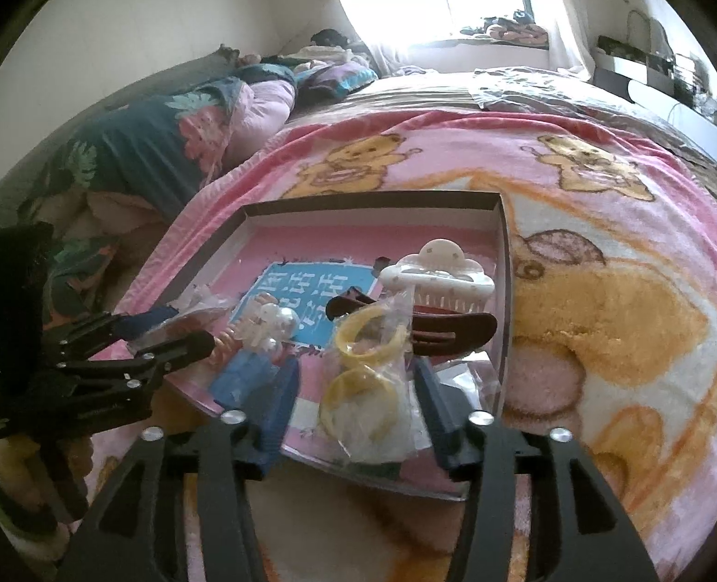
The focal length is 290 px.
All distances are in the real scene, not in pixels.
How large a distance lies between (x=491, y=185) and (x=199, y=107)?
545 millimetres

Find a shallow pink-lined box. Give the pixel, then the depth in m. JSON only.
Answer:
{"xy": [368, 203], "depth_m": 0.270}

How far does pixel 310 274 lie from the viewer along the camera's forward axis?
251 mm

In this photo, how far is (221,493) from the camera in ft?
0.154

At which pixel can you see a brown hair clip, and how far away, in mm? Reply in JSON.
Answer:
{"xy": [447, 333], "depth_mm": 155}

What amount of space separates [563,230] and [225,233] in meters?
0.370

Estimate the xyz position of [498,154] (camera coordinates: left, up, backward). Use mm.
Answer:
(-198, 193, -333)

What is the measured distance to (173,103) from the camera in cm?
37.6

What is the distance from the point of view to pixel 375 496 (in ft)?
0.400

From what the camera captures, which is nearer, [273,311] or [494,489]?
[494,489]

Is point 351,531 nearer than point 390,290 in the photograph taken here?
Yes

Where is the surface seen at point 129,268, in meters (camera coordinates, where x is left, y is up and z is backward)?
(0.482, 0.048, -0.455)

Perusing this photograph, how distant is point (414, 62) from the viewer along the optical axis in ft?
6.135

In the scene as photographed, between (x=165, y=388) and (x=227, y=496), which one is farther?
(x=165, y=388)

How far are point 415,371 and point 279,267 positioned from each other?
7.98 inches

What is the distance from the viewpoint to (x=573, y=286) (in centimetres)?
17.3

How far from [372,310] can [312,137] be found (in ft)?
1.655

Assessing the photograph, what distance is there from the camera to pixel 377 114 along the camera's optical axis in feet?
1.656

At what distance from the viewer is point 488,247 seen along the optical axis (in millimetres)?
217
